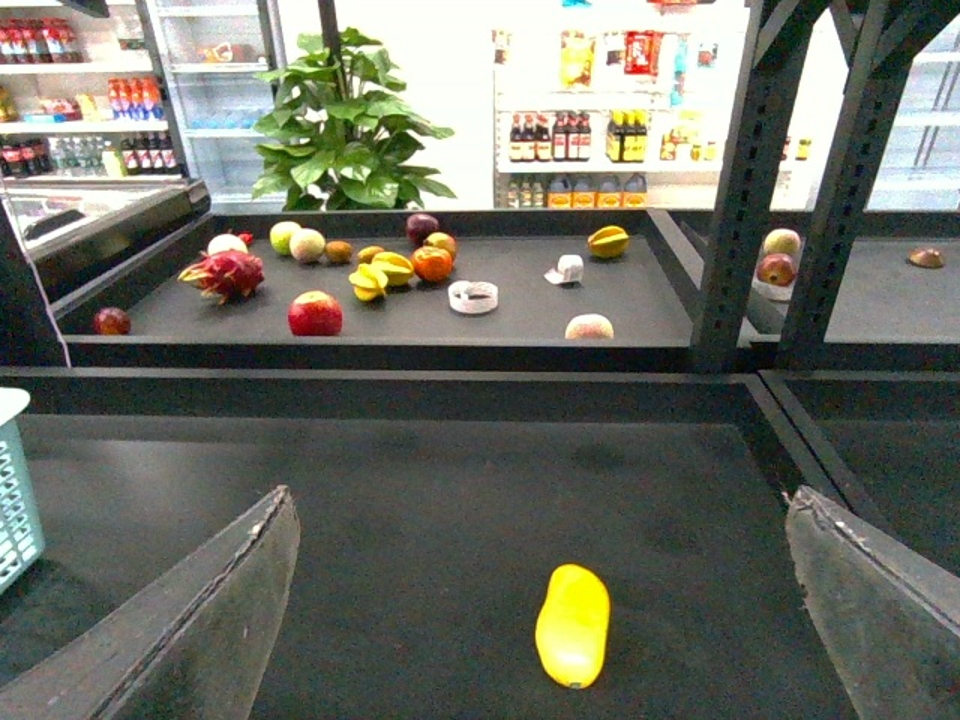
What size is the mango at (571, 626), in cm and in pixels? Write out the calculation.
Real span ≈ 10.7 cm
Opposite edges: (565, 686), (579, 566)
Span in the image = √((579 - 565)² + (686 - 566)²) = 121 px
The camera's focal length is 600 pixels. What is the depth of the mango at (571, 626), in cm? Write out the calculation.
Distance = focal length · real span / span in the image = 600 · 10.7 / 121 = 53.1 cm
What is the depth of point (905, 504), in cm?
68.7
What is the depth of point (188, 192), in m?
1.43
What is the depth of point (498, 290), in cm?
122.7
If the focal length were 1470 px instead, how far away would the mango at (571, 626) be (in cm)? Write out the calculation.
Distance = focal length · real span / span in the image = 1470 · 10.7 / 121 = 130.0 cm
